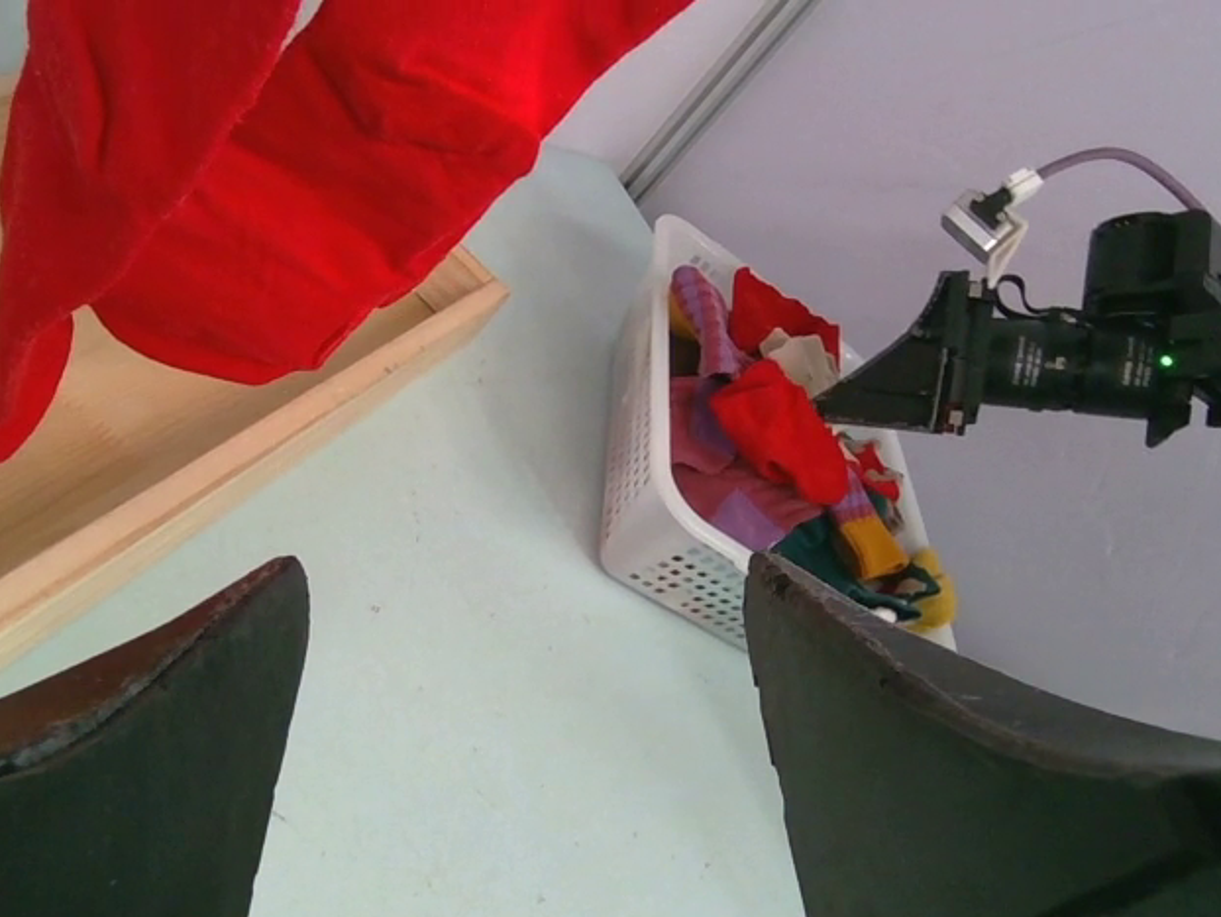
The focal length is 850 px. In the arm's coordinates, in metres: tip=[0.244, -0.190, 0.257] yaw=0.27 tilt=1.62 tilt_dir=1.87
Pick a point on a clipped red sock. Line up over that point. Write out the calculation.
Clipped red sock: pixel (788, 442)
Spot straight below the gripper: (136, 914)
Offset right in the image ~ 0.279 m
Offset up in the image ~ 0.289 m
Image right, in the arm's axes = (cos(yaw), sin(yaw)) = (cos(0.27), sin(0.27)) = (0.964, 0.267)
Image up, in the arm's axes = (-sin(yaw), cos(yaw)) = (-0.267, 0.964)
Move = offset right * image right + offset up * image up = 0.279 * (0.964, 0.267) + 0.289 * (-0.267, 0.964) = (0.192, 0.353) m
New position = tip + move = (0.244, -0.190) + (0.192, 0.353) = (0.436, 0.163) m
Length of the move = sqrt(0.192**2 + 0.353**2) = 0.402 m
Lined up before moving (within 0.02 m)? 0.402 >= 0.02, so no
